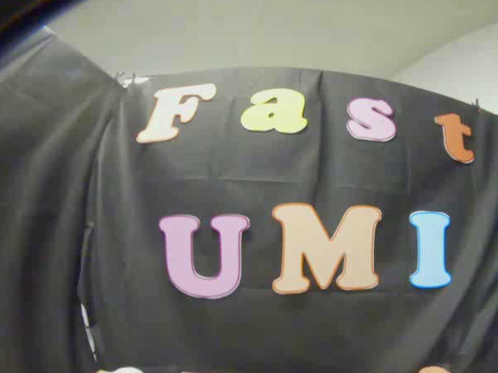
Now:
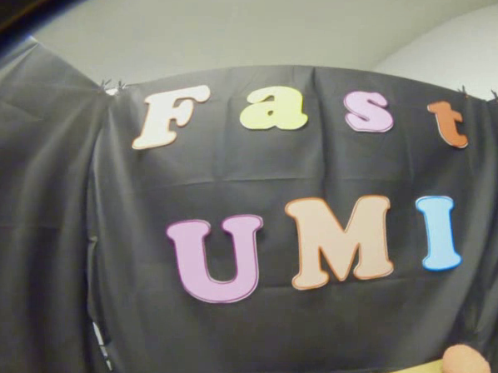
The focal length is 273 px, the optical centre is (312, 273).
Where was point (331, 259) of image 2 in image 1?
[313, 266]
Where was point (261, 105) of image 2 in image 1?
[263, 107]
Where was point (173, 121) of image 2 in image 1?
[177, 117]
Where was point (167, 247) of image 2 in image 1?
[158, 239]
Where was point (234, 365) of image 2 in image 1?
[210, 361]
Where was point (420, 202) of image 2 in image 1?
[414, 216]
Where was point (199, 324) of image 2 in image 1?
[180, 316]
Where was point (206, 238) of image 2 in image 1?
[194, 234]
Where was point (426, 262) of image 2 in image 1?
[414, 278]
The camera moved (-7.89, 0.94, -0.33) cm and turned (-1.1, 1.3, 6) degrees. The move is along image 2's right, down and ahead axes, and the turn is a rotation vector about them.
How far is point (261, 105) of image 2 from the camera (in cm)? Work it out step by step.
Match in image 1: (263, 107)
Lens distortion: too large to triangulate
Depth ≈ 78.2 cm
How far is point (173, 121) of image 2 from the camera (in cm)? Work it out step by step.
Match in image 1: (177, 117)
Lens distortion: too large to triangulate
Depth ≈ 74.8 cm
